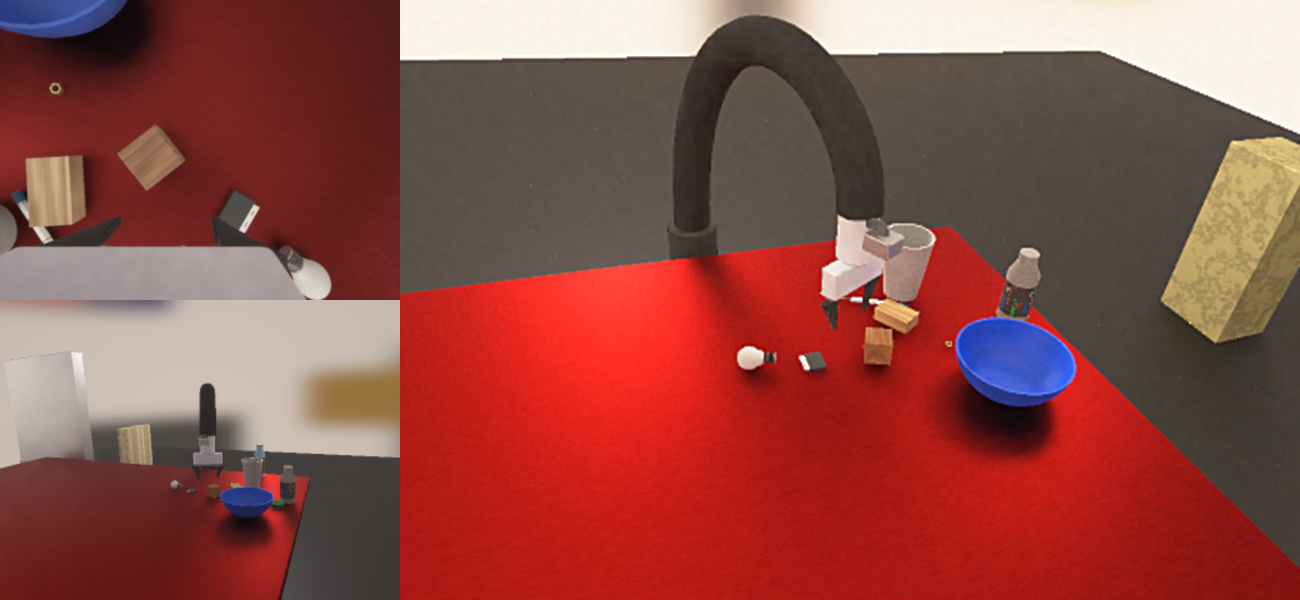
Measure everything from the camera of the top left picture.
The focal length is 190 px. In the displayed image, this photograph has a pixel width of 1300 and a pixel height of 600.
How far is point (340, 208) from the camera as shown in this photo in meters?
0.202

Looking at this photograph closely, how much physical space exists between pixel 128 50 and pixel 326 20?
20.9cm

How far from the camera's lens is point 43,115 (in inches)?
7.47

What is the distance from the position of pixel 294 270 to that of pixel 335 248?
60 millimetres

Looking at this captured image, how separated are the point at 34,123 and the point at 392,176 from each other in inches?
14.70

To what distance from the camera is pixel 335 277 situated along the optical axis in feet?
0.662

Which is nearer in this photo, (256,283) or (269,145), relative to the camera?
(256,283)

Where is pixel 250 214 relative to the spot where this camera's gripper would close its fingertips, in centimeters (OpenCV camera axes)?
(7.6, 1.2, 5.0)

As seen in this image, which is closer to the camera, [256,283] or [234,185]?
[256,283]

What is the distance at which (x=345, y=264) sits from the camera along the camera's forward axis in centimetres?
20.2

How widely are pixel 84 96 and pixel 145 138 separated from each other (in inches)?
3.57

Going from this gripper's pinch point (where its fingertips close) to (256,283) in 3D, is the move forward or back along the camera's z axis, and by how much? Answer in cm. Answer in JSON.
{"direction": "back", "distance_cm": 8.4}

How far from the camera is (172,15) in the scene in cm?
19.5

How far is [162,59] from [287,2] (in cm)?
14.3

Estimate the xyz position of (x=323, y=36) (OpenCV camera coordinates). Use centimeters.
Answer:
(13.0, -11.9, 20.2)

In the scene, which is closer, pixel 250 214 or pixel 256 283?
pixel 256 283

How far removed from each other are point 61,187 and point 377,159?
0.313 meters

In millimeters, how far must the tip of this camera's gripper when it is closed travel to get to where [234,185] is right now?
83

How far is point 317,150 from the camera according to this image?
0.660 feet

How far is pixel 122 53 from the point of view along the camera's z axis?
0.193m

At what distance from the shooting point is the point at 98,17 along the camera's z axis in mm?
145

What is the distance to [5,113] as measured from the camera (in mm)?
188

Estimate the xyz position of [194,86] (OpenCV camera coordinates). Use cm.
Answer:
(-0.6, -6.5, 19.6)

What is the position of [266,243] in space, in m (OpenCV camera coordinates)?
(0.069, 0.097, 0.199)

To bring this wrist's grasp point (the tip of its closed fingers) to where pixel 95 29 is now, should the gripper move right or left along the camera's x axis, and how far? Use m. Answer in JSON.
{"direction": "left", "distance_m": 0.080}
